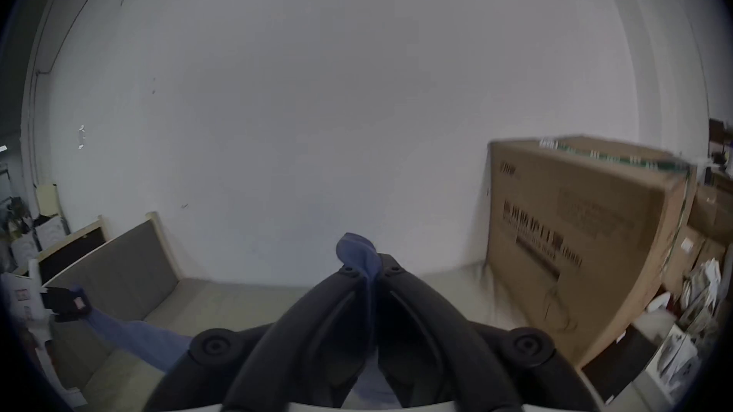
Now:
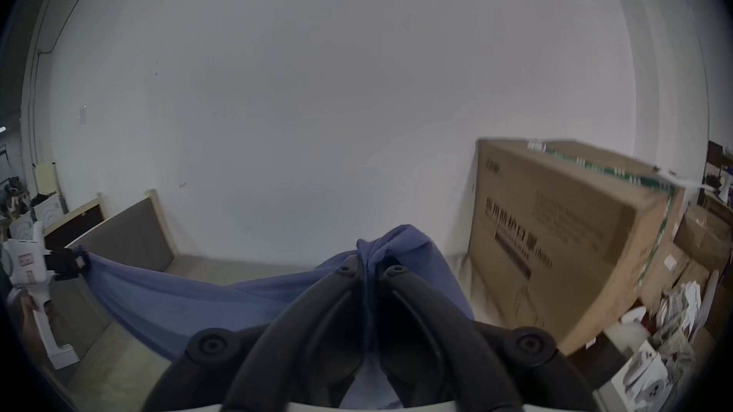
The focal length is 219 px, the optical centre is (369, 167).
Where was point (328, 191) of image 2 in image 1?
[338, 207]
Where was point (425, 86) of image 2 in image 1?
[432, 91]
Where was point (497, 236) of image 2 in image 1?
[519, 239]
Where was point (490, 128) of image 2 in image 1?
[499, 130]
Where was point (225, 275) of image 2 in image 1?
[233, 299]
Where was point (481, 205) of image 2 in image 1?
[497, 210]
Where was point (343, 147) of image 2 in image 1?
[351, 159]
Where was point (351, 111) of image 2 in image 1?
[357, 121]
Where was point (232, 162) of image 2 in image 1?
[234, 181]
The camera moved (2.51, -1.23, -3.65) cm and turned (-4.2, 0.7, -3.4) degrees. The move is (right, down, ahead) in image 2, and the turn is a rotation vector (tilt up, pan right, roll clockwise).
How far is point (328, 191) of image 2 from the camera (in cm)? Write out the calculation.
In image 1: (338, 207)
Lens distortion: small
Without the rotation = (338, 207) rotated by (4.2, -0.7, 3.4) degrees = (334, 189)
Disparity in x = 334 - 328 = 6 px, too small to triangulate
Estimated depth ≈ 77.5 cm
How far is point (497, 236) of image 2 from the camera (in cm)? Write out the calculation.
In image 1: (519, 239)
Lens distortion: too large to triangulate
Estimated depth ≈ 60.1 cm
